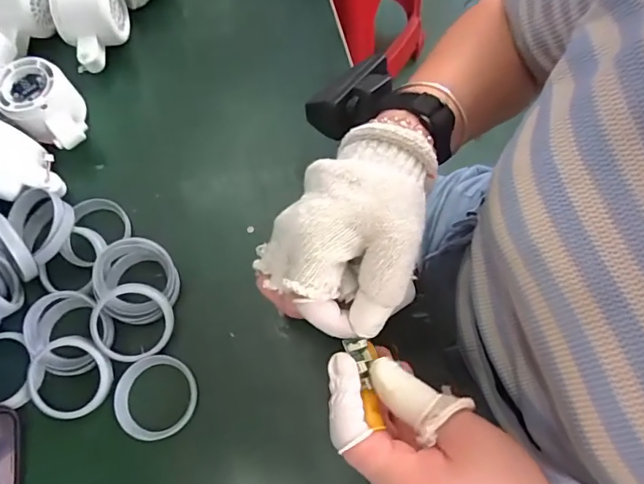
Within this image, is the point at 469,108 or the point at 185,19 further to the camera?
the point at 185,19

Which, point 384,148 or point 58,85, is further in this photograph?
point 58,85

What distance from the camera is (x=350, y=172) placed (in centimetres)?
28.5

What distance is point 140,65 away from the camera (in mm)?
478

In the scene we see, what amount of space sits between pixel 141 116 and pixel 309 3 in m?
0.207

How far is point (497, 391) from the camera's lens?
1.313 feet

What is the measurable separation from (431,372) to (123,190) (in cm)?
32.0

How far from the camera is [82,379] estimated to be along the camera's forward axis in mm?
376

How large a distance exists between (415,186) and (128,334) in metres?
0.249

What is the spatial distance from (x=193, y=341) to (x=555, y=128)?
30.0 cm

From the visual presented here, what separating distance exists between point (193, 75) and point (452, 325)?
1.153ft

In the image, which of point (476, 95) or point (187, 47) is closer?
point (476, 95)

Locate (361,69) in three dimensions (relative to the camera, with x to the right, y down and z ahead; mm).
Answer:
(29, -125, 353)

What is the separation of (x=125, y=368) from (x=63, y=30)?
0.317 metres

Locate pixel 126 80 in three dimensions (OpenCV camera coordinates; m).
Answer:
(-0.189, -0.156, 0.470)

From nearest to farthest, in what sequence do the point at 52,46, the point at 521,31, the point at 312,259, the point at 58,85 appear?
1. the point at 312,259
2. the point at 521,31
3. the point at 58,85
4. the point at 52,46

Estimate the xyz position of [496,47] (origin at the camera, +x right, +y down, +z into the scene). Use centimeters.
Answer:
(12.9, -14.4, 36.1)

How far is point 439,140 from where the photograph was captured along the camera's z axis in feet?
1.081

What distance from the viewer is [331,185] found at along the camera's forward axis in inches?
11.25

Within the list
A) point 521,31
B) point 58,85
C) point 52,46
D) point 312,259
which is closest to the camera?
point 312,259

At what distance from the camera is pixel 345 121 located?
0.347 meters

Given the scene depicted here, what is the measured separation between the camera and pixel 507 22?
0.368 m

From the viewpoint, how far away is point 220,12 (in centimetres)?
50.5
